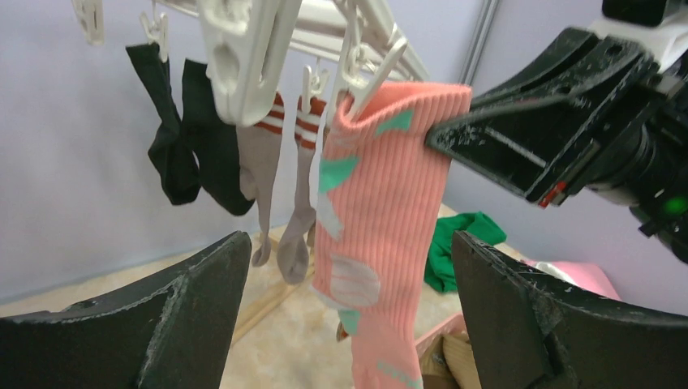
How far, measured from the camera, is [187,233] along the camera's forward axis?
0.661m

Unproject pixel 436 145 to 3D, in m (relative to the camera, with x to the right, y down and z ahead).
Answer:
(0.050, -0.028, 0.200)

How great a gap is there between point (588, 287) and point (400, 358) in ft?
2.101

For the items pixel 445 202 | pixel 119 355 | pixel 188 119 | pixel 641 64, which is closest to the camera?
pixel 119 355

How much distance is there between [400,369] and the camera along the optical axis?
0.276 metres

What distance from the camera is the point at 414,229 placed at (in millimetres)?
226

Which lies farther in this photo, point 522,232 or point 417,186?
point 522,232

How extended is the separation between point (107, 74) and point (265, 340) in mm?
440

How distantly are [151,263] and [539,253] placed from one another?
880mm

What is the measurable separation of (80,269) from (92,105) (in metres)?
0.276

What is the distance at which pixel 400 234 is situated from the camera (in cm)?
22.8

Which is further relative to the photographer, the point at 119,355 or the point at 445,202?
the point at 445,202

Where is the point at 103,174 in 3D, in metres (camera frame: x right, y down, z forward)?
(-0.376, -0.030, 0.529)

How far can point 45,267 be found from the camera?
53.8cm

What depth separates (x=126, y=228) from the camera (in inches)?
23.05

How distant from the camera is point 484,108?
0.199m

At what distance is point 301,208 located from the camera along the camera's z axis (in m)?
0.443

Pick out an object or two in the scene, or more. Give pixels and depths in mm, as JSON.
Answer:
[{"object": "clipped pink sock", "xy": [381, 203], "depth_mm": 217}]
